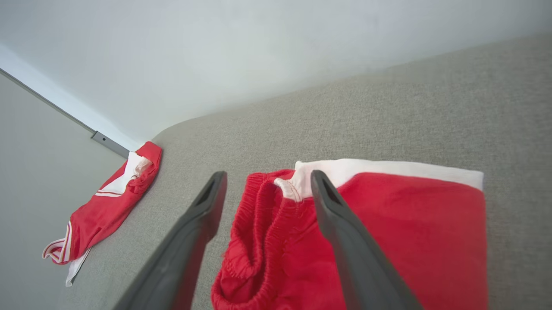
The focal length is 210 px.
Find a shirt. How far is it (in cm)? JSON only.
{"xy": [108, 202], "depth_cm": 40.0}
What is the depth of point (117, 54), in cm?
56.2
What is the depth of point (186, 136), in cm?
42.8
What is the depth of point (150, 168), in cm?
39.2
